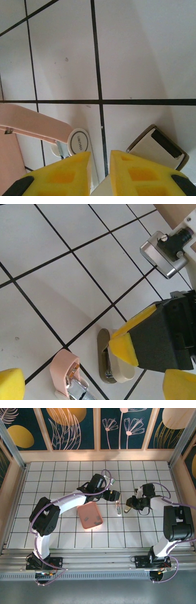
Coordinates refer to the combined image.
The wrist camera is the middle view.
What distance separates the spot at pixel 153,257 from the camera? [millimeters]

177

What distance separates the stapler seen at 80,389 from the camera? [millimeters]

194

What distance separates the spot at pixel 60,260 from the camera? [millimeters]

269

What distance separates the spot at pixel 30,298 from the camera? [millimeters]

226

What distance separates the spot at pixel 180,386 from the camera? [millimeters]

78

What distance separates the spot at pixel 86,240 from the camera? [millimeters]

309

